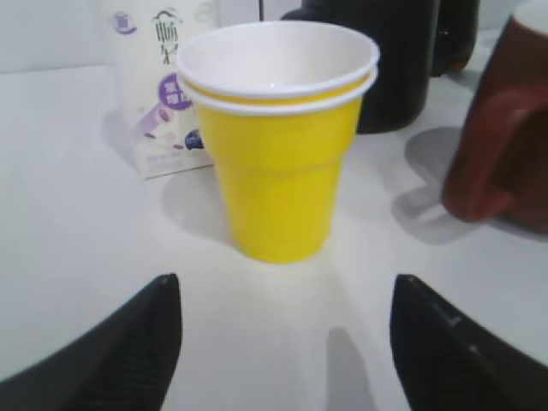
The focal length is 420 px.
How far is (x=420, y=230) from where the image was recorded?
0.20 meters

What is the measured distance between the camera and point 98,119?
0.973ft

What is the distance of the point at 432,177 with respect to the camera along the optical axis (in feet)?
0.76

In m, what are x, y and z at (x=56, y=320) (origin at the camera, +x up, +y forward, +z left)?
(-0.049, 0.161, 0.083)

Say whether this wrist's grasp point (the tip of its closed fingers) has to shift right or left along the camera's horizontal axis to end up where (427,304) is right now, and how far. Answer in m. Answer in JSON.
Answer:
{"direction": "right", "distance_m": 0.033}

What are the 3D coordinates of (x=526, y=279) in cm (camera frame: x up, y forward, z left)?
(-3.5, 17.1, -10.1)

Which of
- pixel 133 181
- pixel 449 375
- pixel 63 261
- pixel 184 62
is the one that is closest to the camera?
pixel 449 375

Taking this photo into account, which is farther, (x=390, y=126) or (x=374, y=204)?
(x=390, y=126)

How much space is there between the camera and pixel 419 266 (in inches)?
7.03

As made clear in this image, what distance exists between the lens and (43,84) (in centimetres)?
35.1

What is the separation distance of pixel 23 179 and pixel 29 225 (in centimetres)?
4.6

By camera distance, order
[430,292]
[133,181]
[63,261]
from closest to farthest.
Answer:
[430,292] < [63,261] < [133,181]

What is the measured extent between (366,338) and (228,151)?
8.3 cm

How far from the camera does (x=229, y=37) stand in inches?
6.64

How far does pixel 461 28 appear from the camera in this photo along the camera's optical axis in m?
0.33

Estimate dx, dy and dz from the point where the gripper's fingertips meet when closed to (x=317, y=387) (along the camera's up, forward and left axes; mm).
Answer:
(-28, 18, -11)

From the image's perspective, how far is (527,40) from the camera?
166mm

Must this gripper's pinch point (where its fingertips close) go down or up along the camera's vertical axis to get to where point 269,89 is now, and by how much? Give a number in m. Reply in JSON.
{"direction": "up", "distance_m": 0.065}

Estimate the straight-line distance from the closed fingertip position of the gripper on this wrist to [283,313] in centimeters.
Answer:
4.3

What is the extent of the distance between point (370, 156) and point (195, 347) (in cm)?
15.2

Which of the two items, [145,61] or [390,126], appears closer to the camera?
[145,61]

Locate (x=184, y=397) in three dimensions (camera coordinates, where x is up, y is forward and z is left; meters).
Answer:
(-0.066, 0.136, 0.029)

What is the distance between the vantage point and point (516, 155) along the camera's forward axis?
178mm

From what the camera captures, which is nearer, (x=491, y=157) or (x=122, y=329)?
(x=122, y=329)

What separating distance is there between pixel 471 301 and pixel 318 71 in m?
0.11

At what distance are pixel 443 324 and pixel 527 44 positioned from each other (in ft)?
0.43

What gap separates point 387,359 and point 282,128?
8.6 cm
